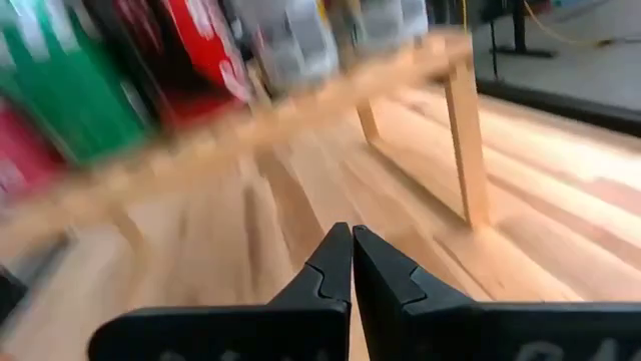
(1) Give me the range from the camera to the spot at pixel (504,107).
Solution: approximately 46.2 centimetres
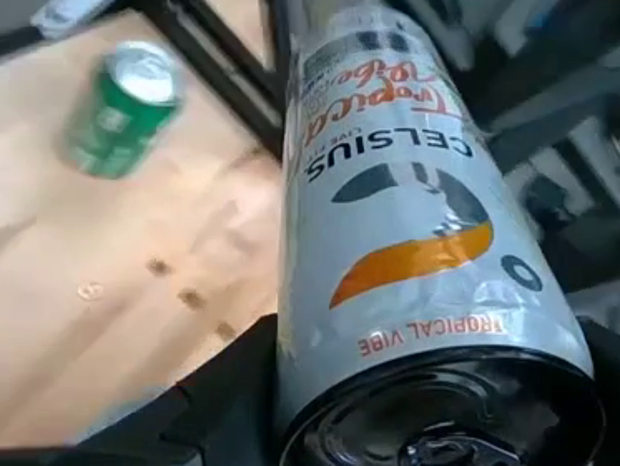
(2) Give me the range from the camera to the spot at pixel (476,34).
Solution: approximately 91.7 centimetres
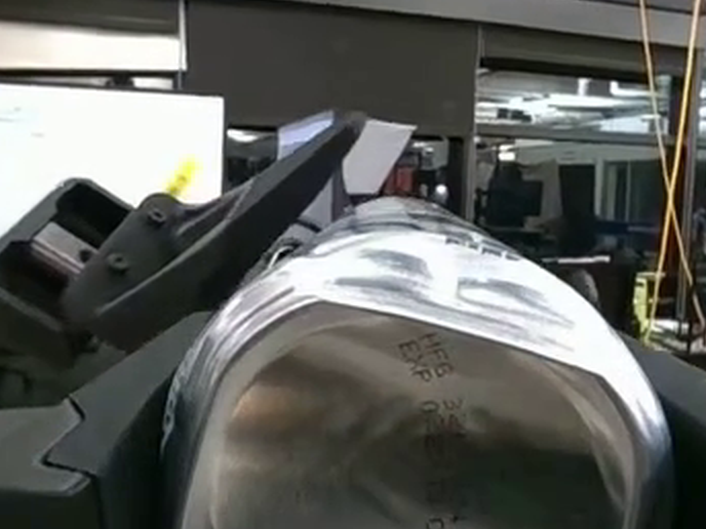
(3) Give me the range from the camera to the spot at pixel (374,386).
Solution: approximately 9.1 centimetres
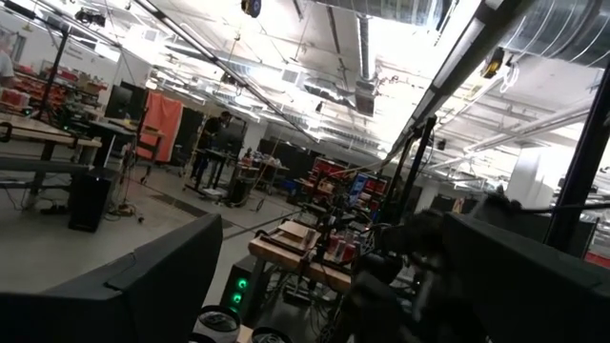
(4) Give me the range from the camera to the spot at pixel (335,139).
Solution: approximately 572.9 centimetres
